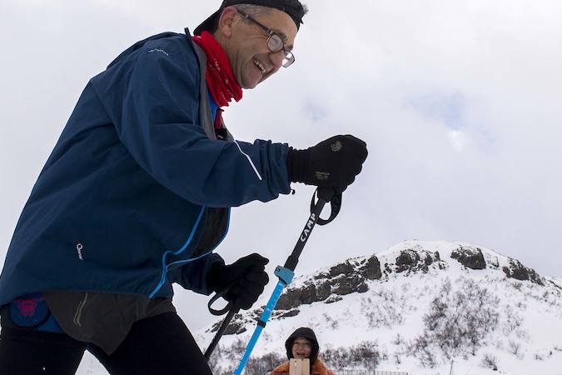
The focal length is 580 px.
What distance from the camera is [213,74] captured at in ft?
6.31

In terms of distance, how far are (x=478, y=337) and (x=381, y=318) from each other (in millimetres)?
12473

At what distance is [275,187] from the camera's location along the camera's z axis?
5.06 ft

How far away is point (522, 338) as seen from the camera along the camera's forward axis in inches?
2406

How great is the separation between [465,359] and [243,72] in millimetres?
62520

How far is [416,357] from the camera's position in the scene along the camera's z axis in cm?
5957

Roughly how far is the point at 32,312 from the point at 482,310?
73418 millimetres

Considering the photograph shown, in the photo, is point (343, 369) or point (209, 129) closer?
point (209, 129)

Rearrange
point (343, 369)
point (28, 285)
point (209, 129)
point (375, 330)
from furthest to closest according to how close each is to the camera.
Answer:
point (375, 330) → point (343, 369) → point (209, 129) → point (28, 285)

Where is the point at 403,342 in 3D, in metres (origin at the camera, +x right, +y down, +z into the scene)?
(13.55, 17.10, 63.69)

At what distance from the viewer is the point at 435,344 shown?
207 ft

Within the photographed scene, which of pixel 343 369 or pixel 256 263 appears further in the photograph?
pixel 343 369

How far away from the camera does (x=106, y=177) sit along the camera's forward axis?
5.23ft

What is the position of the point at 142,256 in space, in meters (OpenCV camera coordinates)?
(-0.38, 0.19, 1.59)

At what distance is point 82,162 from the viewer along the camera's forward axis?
5.34 ft

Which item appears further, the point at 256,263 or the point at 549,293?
the point at 549,293

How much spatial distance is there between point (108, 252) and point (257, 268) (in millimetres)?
780

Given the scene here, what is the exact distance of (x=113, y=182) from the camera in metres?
1.59

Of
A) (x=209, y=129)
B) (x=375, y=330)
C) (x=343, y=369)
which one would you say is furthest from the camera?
(x=375, y=330)

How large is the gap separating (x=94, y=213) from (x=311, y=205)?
0.71m

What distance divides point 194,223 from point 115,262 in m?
0.24

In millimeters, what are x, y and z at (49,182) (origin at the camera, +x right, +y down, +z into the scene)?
(-645, -15, 1643)

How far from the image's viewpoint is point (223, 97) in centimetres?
196
